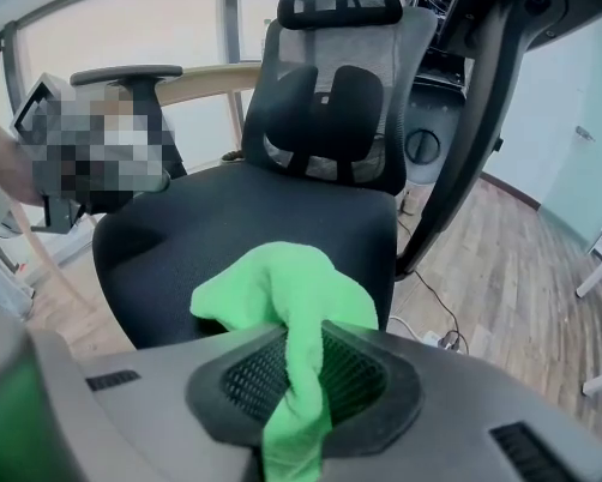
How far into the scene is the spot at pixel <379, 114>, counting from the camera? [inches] 13.0 inches
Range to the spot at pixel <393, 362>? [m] 0.063 meters
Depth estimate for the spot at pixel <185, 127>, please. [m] 1.099 meters
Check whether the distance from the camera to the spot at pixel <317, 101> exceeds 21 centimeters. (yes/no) yes
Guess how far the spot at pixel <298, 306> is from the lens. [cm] 10.4 centimeters
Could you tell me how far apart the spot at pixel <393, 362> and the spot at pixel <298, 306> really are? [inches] 2.4 inches
